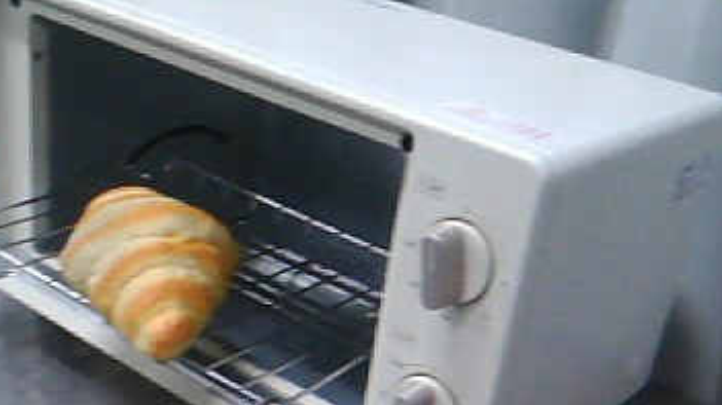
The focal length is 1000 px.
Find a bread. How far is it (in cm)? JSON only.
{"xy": [147, 255], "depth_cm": 47.7}
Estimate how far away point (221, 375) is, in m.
0.531
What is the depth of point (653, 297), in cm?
55.0
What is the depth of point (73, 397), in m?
0.559
